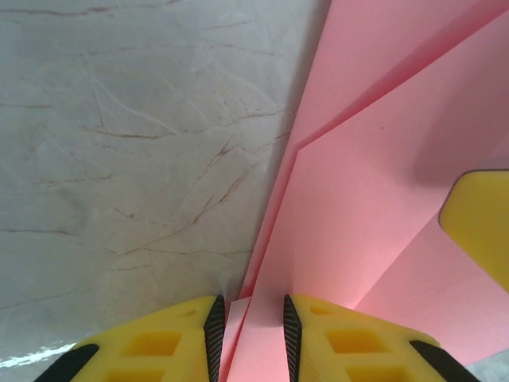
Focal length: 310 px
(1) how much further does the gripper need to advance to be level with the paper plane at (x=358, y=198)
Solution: about 0.4 inches
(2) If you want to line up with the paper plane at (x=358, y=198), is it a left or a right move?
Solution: right
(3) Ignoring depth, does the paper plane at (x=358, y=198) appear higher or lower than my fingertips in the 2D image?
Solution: higher
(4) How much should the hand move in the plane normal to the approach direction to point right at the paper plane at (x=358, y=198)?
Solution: 1.2 inches to the right, 1.2 inches up
